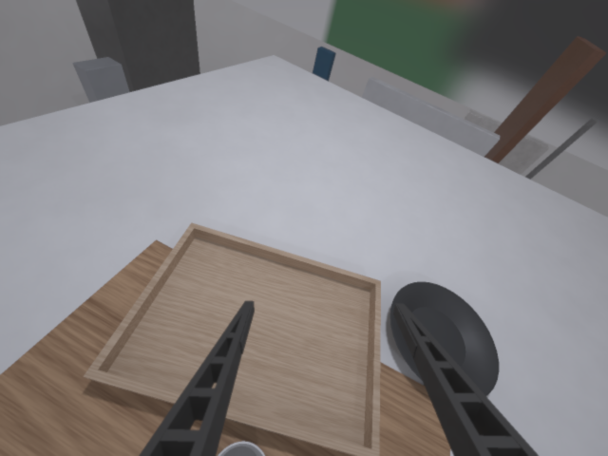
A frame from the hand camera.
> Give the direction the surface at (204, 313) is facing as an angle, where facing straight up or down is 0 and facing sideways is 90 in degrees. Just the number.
0
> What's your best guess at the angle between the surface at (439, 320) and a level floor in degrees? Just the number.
0
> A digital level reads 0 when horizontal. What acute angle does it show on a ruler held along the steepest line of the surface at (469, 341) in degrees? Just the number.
28
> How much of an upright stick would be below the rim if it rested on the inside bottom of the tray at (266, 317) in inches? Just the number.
0.7
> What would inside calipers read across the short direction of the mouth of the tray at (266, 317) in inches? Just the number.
6.7
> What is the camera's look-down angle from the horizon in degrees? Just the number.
49
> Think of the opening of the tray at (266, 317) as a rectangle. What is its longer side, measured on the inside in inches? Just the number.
9.9
